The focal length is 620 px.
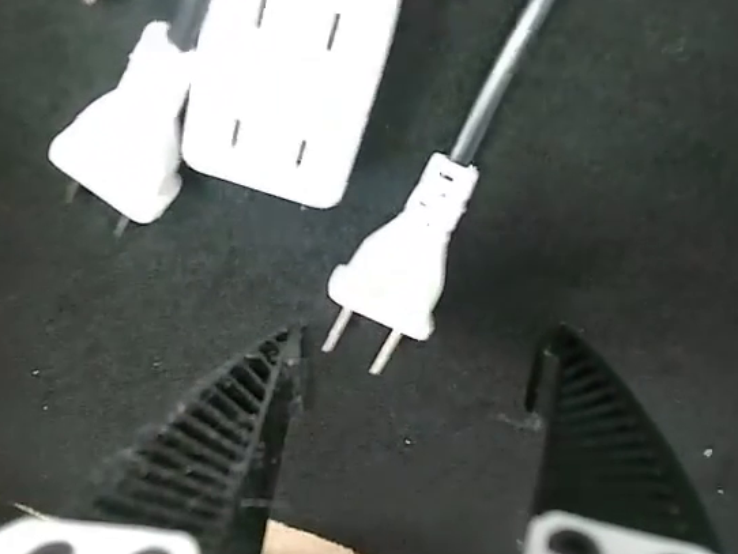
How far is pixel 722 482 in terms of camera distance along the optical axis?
6.95 inches

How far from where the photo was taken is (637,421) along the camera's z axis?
0.328 feet

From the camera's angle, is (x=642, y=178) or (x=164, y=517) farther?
(x=642, y=178)

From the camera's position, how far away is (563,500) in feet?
0.275

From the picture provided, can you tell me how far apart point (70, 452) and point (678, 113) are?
0.179 meters

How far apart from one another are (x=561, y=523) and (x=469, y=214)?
0.072m

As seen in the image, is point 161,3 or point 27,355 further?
point 27,355

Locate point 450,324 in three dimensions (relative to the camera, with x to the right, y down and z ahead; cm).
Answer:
(2.0, 1.2, 15.1)

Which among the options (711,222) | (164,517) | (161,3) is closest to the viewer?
(164,517)

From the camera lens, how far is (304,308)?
0.492 ft

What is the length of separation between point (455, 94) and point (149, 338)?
96mm

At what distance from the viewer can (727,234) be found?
135 mm

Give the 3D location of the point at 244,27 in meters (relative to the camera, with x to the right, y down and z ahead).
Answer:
(-0.020, -0.040, 0.097)

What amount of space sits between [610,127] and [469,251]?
38mm

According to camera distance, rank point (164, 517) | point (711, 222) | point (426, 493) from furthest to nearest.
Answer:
point (426, 493) → point (711, 222) → point (164, 517)

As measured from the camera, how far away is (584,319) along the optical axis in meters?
0.149

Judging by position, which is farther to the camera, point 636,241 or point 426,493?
point 426,493

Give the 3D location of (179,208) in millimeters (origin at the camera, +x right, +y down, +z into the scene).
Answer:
(-42, -15, 136)

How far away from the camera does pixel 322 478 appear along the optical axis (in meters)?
0.183

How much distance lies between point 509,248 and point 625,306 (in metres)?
0.032

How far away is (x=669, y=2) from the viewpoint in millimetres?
111

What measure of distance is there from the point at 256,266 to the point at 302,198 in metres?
0.037

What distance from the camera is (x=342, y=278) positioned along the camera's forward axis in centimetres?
13.6
